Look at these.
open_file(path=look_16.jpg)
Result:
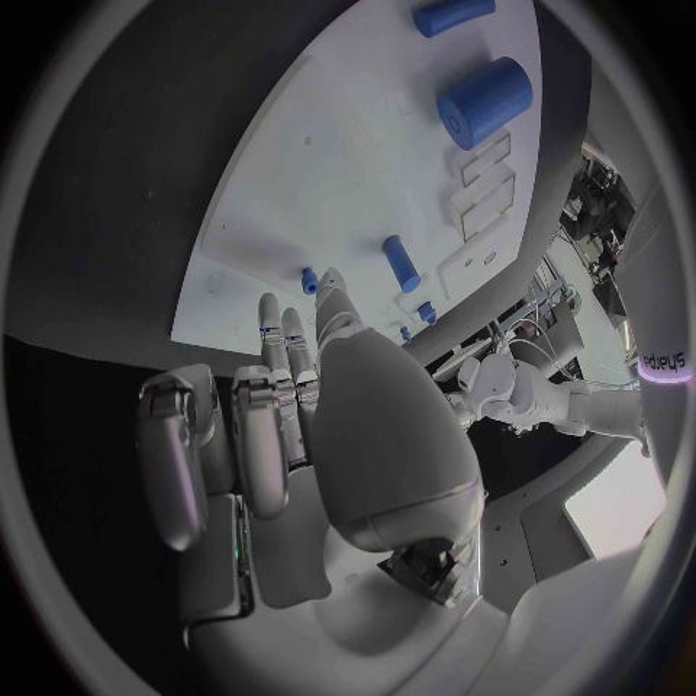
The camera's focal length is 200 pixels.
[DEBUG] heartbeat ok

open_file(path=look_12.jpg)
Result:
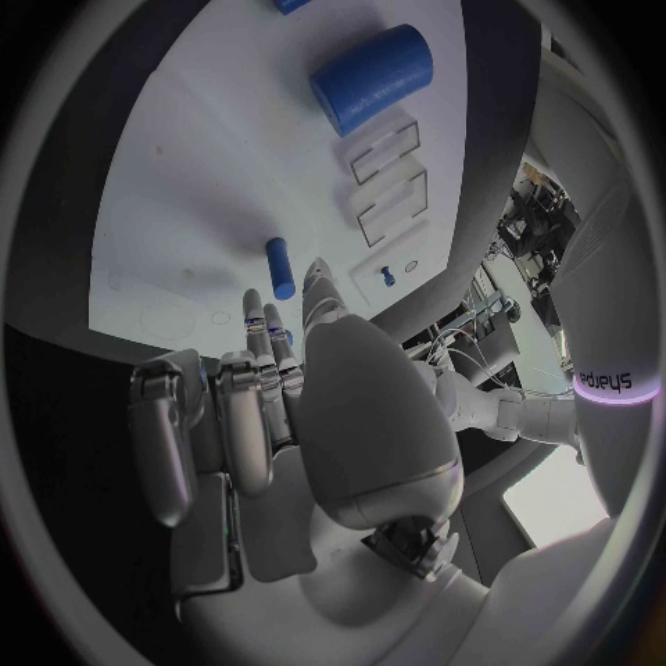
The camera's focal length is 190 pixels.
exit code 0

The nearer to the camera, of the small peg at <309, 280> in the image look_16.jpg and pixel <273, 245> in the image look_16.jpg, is pixel <273, 245> in the image look_16.jpg.
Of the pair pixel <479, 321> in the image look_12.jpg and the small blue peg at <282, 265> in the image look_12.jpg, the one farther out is pixel <479, 321> in the image look_12.jpg.
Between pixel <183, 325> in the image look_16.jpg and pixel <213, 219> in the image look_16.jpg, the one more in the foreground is pixel <213, 219> in the image look_16.jpg.
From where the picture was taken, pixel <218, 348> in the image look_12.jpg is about 10 in away.
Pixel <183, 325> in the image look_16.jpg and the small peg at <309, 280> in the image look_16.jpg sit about 5 in from each other.
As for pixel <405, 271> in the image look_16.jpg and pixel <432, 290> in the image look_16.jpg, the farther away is pixel <432, 290> in the image look_16.jpg.
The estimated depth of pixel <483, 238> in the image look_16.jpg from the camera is 7 in.
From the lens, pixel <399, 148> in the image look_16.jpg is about 4 in away.
